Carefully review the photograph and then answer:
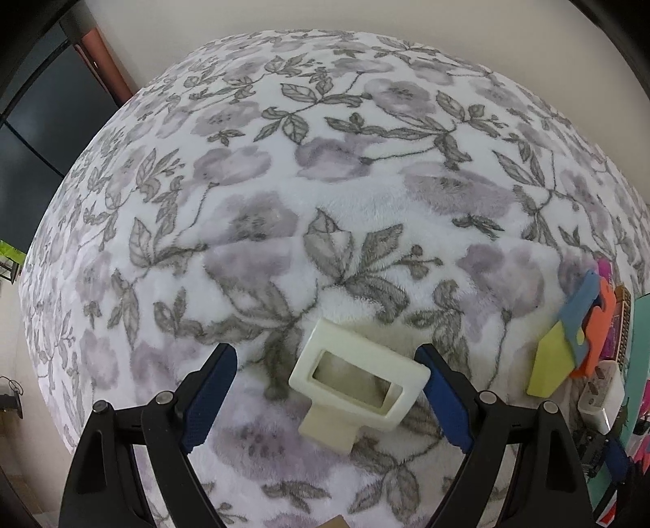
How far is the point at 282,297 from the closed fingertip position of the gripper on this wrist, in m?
0.034

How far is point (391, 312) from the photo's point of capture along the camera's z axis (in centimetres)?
12.6

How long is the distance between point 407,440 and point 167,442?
0.111 meters

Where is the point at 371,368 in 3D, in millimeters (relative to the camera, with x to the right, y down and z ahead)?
(19, 36, 95)

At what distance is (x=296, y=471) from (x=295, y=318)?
0.087 metres

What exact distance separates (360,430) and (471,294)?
9.5 centimetres

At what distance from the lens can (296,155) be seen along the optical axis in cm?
16.5

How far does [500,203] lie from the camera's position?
135 millimetres

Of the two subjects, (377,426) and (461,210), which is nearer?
(377,426)

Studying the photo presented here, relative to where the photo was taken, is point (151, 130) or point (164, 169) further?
point (151, 130)

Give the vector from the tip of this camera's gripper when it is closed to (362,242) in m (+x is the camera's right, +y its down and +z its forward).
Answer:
(0.022, -0.055, 0.007)

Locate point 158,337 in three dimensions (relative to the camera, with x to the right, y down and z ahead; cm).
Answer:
(-10.9, 3.8, 13.5)

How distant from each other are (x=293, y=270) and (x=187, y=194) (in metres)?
0.113

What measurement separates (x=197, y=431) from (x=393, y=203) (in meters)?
0.151

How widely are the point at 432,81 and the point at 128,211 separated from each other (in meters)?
0.335

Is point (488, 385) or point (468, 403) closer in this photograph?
point (468, 403)

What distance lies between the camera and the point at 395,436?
0.350 feet

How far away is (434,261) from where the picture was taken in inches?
5.13

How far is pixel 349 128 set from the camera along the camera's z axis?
17.0cm

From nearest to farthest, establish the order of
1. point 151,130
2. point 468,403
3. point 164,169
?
point 468,403
point 164,169
point 151,130

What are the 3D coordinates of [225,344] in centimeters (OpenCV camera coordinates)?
(-4.6, 3.0, 10.6)

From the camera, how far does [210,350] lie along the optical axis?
0.425 feet

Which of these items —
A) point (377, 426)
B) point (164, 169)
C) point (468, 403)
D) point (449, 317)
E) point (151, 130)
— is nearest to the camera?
point (468, 403)

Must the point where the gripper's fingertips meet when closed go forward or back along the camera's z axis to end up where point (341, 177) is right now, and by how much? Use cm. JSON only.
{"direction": "forward", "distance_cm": 2.3}

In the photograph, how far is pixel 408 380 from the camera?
90 millimetres

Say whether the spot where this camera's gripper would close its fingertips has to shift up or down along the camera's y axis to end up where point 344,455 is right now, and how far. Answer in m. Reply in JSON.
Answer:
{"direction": "down", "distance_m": 0.057}

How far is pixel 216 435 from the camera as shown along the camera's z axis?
11.4 centimetres
